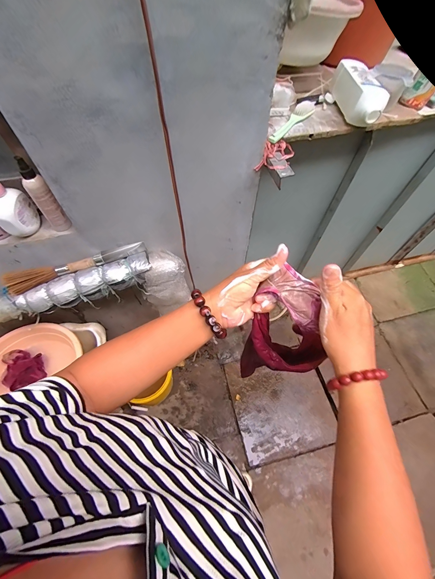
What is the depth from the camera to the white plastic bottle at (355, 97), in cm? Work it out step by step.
Edge pixels: (335, 68), (378, 118)
Real size across the view ~ 18.0 cm
Size in pixels = sqrt((378 - 335)**2 + (118 - 68)**2) = 66 px
Focal length ~ 250 px
Depth = focal length * real size / size in pixels = 250 * 18.0 / 66 = 68.2 cm
